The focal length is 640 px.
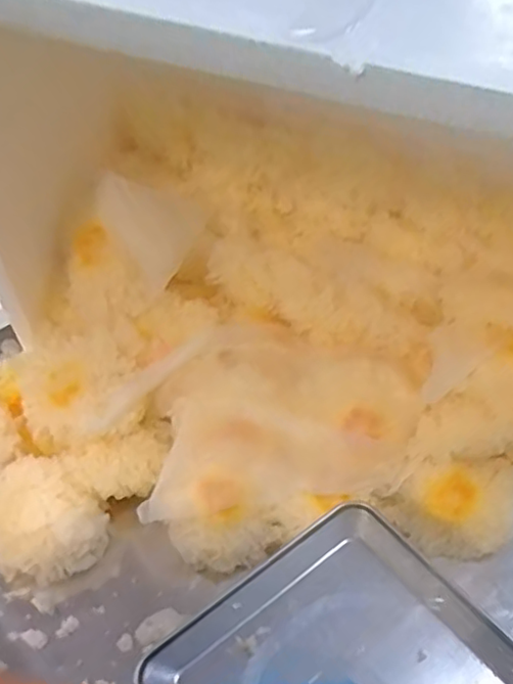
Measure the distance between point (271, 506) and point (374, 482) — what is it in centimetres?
10.7

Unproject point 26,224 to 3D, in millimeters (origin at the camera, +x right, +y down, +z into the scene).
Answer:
(-341, -157, 1106)

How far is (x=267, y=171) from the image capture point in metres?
0.756

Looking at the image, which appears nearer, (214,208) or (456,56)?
(456,56)

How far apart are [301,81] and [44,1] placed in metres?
0.156

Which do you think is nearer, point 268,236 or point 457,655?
point 457,655

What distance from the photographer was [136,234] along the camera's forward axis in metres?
0.691

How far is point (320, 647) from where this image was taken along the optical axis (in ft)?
1.506

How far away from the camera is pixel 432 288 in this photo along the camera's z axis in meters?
0.725

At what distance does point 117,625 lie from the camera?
0.580 m

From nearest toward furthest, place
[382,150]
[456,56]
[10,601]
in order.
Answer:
[456,56], [10,601], [382,150]

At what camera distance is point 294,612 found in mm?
479

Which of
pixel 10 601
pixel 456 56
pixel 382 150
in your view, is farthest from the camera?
pixel 382 150

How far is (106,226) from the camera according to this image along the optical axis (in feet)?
2.286

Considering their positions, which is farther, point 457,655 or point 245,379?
point 245,379

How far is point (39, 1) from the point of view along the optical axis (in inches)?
17.93

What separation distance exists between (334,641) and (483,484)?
0.239 metres

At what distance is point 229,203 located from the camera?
770 mm

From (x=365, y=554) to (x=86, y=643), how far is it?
0.915 feet

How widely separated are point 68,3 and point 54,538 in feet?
1.366

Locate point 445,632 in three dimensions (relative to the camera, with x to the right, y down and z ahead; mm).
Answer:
(146, 226, 450)

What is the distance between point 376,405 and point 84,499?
305 mm

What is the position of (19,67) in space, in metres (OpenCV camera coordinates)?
(-0.267, -0.299, 0.899)
